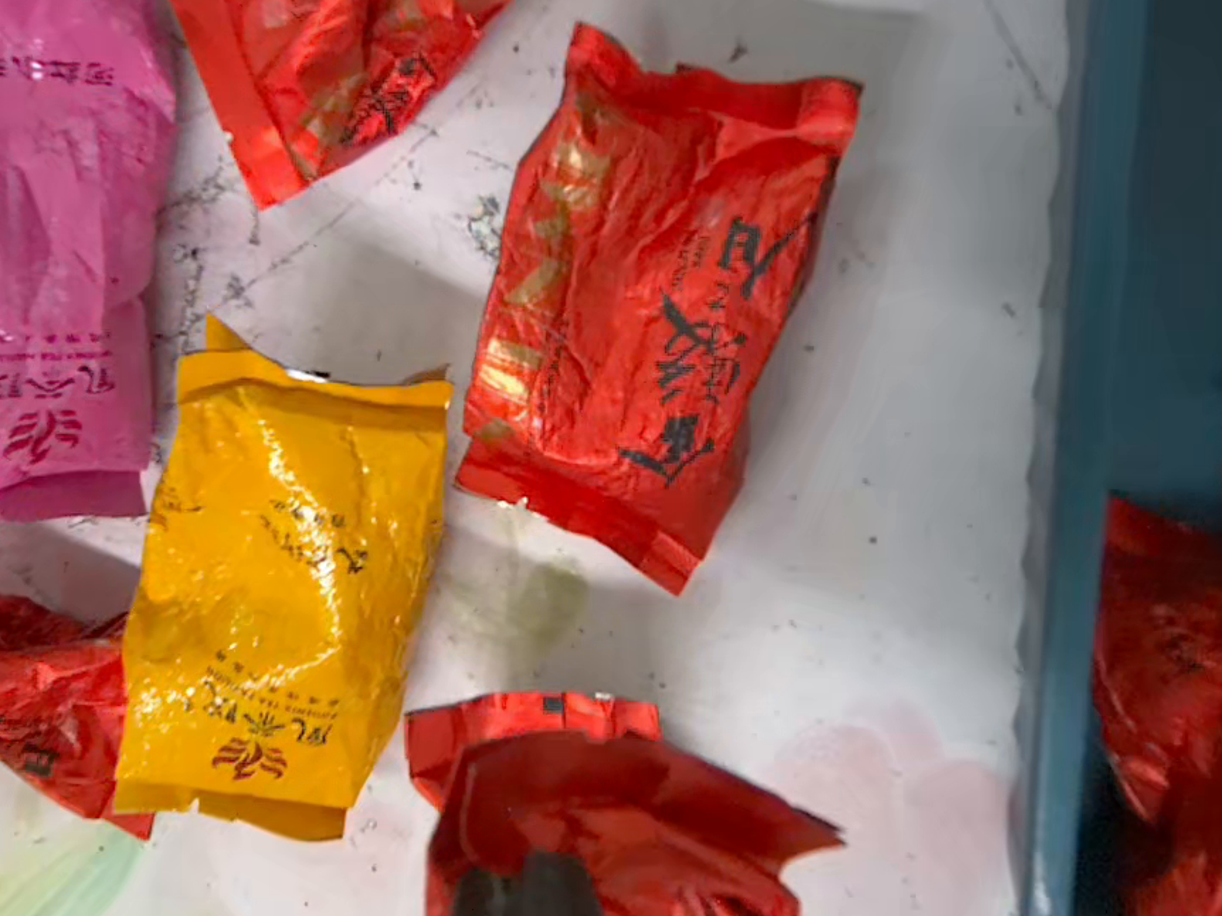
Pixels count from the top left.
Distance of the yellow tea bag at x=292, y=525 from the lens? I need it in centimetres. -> Estimated at 19.3 centimetres.
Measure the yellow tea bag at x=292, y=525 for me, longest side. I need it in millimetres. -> About 100 millimetres, I think.
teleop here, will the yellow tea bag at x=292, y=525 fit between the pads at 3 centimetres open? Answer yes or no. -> no
